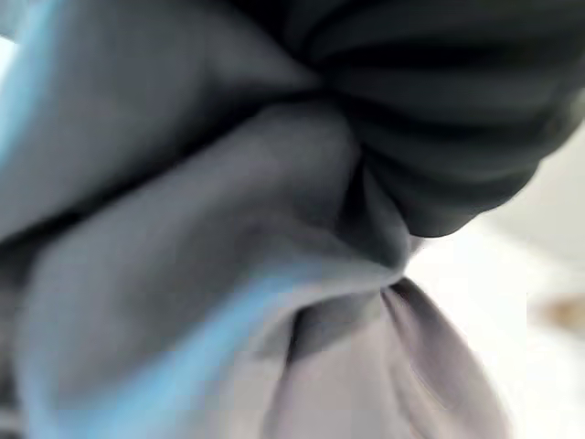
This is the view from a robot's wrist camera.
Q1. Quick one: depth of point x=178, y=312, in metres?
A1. I'd estimate 0.065 metres.

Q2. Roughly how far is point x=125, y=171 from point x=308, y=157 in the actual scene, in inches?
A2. ~1.6 inches

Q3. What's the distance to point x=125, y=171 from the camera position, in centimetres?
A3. 6.2 centimetres from the camera.

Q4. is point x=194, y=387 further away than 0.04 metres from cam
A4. yes

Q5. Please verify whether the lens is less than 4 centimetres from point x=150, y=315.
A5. no

